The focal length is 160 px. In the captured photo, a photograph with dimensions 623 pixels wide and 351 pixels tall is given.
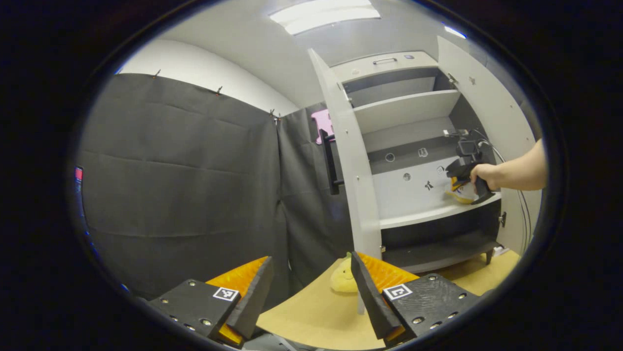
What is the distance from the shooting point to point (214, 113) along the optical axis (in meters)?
0.94

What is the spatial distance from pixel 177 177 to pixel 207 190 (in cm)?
21.1

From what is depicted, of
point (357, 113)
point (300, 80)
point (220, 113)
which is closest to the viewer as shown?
point (357, 113)

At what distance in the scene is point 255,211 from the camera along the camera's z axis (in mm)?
1036

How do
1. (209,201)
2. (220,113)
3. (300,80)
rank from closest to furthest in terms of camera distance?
(209,201), (220,113), (300,80)

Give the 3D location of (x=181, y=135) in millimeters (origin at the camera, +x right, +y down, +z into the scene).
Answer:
(-784, -279, 690)

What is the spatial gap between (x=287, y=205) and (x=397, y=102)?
3.677 feet

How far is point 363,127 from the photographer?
0.70m

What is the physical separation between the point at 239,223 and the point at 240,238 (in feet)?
0.38

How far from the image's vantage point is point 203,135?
0.84 metres

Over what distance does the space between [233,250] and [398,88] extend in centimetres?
140.4

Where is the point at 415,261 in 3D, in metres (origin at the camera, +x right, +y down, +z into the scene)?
(0.376, 0.347, 0.396)

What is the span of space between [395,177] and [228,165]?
39.57 inches

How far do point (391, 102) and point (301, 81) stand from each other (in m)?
2.25

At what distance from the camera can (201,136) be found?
818mm

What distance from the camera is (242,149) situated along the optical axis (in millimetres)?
1110

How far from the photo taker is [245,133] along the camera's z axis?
1180 millimetres

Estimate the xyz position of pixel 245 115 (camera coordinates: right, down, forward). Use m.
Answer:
(-0.591, -0.612, 1.232)

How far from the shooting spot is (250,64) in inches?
66.44

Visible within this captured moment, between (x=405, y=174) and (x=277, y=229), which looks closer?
(x=405, y=174)

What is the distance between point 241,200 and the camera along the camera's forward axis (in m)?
0.97

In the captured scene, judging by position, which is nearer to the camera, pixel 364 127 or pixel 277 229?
pixel 364 127
